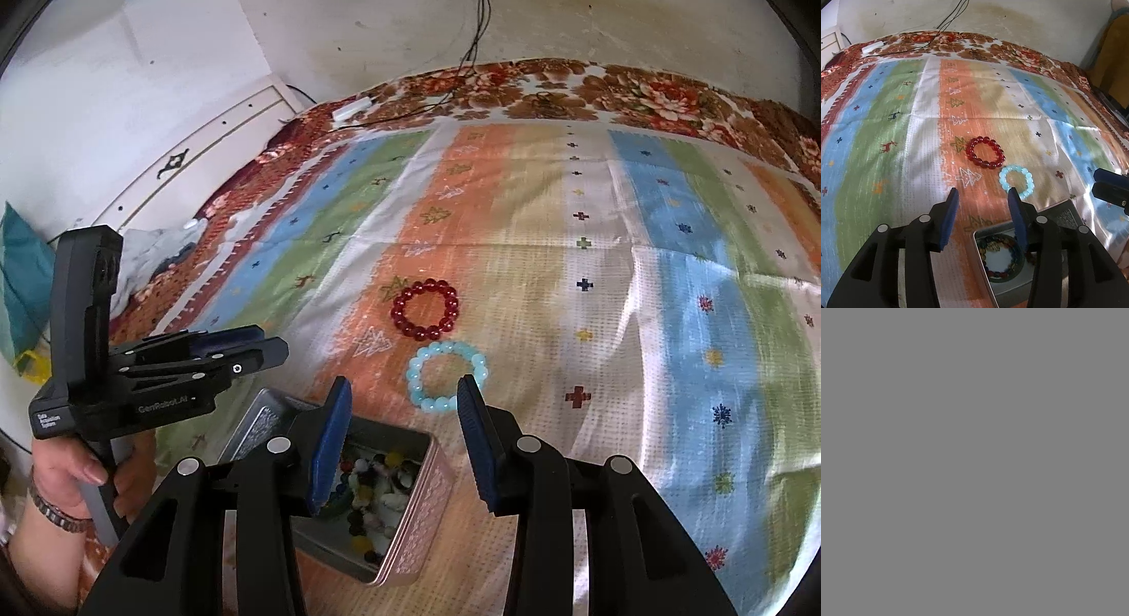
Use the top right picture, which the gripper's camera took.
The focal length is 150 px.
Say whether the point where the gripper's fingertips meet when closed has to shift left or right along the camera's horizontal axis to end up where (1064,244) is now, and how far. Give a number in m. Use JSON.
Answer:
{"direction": "right", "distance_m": 0.042}

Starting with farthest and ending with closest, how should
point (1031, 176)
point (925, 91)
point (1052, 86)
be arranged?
point (1052, 86), point (925, 91), point (1031, 176)

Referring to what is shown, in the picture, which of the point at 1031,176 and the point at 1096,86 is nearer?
the point at 1031,176

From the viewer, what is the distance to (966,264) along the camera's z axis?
149 millimetres

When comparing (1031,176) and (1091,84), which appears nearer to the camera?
(1031,176)

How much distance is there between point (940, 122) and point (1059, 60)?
4.144ft

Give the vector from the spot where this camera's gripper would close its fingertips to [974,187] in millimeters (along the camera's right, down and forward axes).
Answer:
(-8, 16, 97)

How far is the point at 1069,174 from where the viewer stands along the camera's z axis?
0.275 meters

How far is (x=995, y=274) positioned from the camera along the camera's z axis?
0.144m

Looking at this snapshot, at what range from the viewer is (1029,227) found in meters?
0.072

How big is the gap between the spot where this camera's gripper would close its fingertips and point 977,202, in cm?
9.0

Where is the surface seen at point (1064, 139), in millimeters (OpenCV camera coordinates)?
(255, -44, 360)

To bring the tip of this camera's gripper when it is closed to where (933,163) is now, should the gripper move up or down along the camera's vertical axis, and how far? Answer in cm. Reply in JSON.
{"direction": "up", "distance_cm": 2.2}

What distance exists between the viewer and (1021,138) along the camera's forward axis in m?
0.321

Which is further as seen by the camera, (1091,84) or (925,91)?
(1091,84)

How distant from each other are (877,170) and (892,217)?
0.285ft

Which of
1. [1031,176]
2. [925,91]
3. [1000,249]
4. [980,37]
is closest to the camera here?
[1000,249]

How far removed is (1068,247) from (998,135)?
273mm

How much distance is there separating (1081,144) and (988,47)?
2.548 feet

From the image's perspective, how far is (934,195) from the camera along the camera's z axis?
20.2cm

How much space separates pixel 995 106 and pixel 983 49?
0.603 metres

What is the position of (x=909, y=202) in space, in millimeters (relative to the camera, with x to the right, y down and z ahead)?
(-94, 68, 184)

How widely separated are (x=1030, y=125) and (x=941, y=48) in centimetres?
65.0

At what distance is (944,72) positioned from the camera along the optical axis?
0.454 m

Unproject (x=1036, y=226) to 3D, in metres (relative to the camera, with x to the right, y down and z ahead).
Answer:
(0.035, 0.042, 0.071)

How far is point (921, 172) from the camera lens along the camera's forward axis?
0.221 m

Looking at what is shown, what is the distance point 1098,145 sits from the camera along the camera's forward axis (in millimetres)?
398
